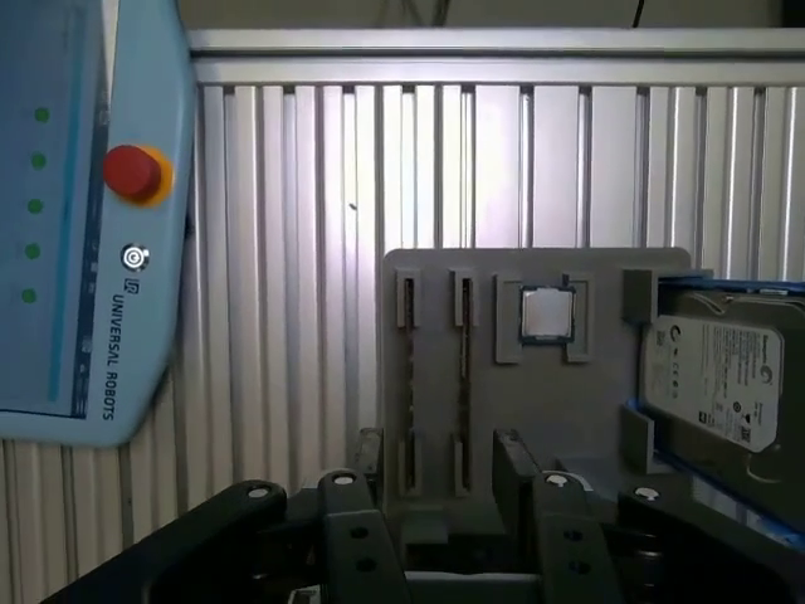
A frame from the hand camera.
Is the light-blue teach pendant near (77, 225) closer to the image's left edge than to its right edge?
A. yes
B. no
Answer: A
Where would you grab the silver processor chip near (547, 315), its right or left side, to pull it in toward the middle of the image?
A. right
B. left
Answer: B
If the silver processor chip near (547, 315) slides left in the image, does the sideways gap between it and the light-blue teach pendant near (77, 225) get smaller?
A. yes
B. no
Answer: A
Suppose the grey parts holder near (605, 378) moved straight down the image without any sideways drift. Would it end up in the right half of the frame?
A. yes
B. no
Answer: A
